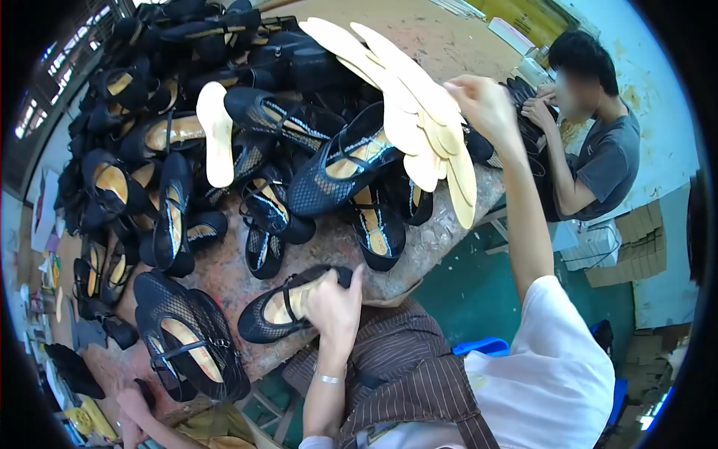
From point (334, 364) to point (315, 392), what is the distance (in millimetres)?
68

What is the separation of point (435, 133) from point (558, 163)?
507mm

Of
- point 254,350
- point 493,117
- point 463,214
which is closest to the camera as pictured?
point 493,117

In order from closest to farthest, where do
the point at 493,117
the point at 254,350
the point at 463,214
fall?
the point at 493,117 → the point at 463,214 → the point at 254,350

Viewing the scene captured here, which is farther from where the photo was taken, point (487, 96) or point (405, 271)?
point (405, 271)

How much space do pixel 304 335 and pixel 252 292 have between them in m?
0.13

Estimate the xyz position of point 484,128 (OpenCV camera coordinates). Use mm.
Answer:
(151, -115, 220)

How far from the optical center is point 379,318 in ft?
1.52

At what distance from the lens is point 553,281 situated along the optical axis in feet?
0.70

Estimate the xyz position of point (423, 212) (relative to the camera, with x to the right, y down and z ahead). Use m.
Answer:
(0.120, -0.026, 0.384)

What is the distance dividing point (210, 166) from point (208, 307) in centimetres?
26.8

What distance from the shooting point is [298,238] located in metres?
0.35

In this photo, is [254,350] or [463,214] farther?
[254,350]

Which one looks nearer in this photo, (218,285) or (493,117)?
(493,117)

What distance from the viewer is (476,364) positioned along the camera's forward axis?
0.795 ft

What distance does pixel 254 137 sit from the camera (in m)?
0.39

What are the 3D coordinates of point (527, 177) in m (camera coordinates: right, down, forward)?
(0.207, -0.060, 0.212)

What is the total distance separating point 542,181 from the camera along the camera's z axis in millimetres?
600

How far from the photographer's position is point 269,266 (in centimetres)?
39.0

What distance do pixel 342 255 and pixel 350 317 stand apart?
0.483 ft

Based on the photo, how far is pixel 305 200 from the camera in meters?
0.33

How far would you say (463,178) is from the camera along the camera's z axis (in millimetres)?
313

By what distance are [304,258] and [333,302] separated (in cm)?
15.2
